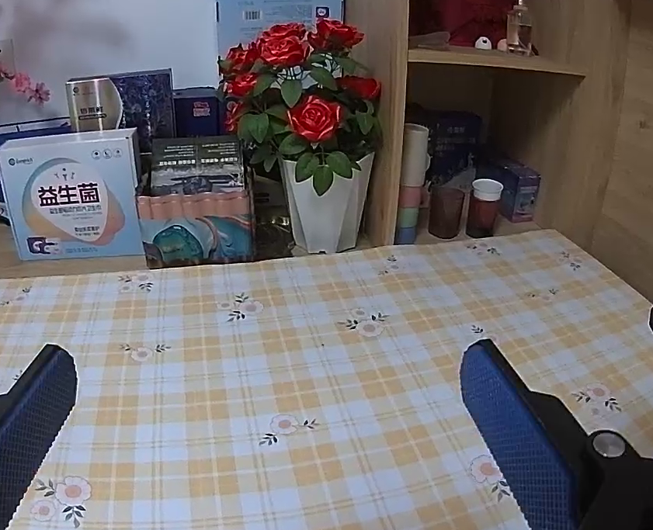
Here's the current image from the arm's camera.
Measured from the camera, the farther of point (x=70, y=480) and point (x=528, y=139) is point (x=528, y=139).
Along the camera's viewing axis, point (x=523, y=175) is 101 centimetres out.
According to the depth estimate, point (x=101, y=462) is 44 centimetres from the camera.
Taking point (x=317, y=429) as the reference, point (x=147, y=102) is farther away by 33 centimetres.
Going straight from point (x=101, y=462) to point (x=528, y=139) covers 106 centimetres.
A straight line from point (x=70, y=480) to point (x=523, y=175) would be 102 centimetres long.
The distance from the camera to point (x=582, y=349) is 63 centimetres.
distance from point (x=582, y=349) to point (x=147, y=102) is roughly 88 centimetres
